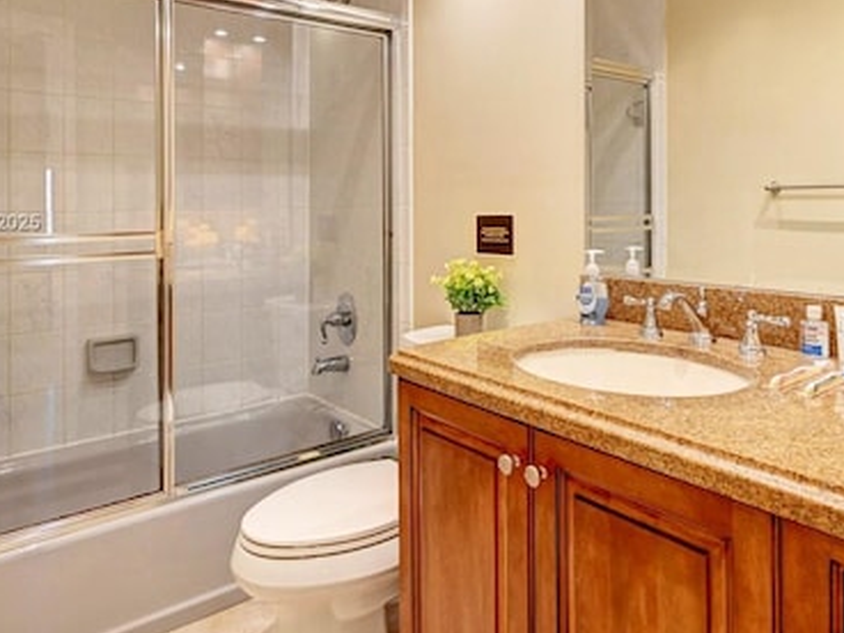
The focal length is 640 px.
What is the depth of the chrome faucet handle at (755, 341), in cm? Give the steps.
Opposite edges: (764, 313), (754, 363)
True size ≈ 10.0 cm
Size in pixels = √((764 − 754)² + (363 − 313)²) = 51 px
Distance from the camera = focal length × true size / size in pixels = 640 × 10.0 / 51 = 125.5 cm
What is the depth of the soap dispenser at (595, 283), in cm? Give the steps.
Opposite edges: (593, 249), (593, 325)
True size ≈ 18.9 cm
Size in pixels = 325 − 249 = 76 px
Distance from the camera = focal length × true size / size in pixels = 640 × 18.9 / 76 = 159.2 cm
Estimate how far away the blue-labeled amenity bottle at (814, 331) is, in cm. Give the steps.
Opposite edges: (815, 304), (815, 359)
True size ≈ 10.4 cm
Size in pixels = 359 − 304 = 55 px
Distance from the camera = focal length × true size / size in pixels = 640 × 10.4 / 55 = 121.0 cm
